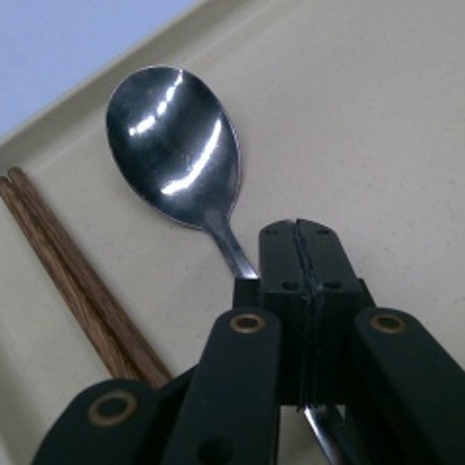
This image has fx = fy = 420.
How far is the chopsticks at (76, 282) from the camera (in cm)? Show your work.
Physical span ~ 1.1 cm
Endpoints: (61, 294), (94, 270)
Apparent span = sqrt((94 - 61)**2 + (294 - 270)**2) = 41 px
Distance = focal length * physical span / apparent span = 420 * 1.1 / 41 = 11.3 cm
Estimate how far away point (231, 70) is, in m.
0.152
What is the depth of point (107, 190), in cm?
13.6
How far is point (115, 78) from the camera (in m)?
0.149
